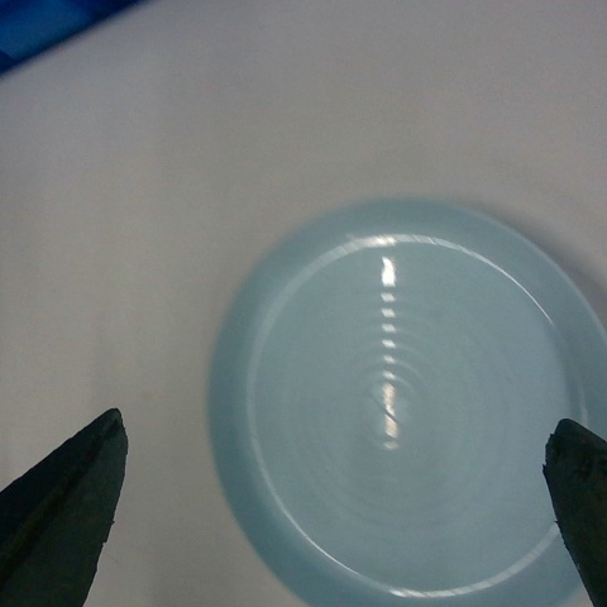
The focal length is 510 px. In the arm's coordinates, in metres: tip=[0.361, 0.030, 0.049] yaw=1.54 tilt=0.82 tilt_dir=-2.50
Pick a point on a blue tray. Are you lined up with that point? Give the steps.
Blue tray: pixel (420, 398)
Spot straight below the gripper: (488, 396)
Offset right in the image ≈ -0.029 m
Offset up in the image ≈ -0.003 m
Image right, in the arm's axes = (cos(yaw), sin(yaw)) = (cos(1.54), sin(1.54)) = (0.031, 1.000)
Image up, in the arm's axes = (-sin(yaw), cos(yaw)) = (-1.000, 0.031)
Move = offset right × image right + offset up × image up = -0.029 × (0.031, 1.000) + (-0.003) × (-1.000, 0.031) = (0.002, -0.029) m
Goal = tip + move = (0.361, 0.030) + (0.002, -0.029) = (0.363, 0.001) m
Length of the move = √(0.002² + (-0.029)²) = 0.029 m
Lined up (within 0.02 m)? 0.029 ≥ 0.02, so no
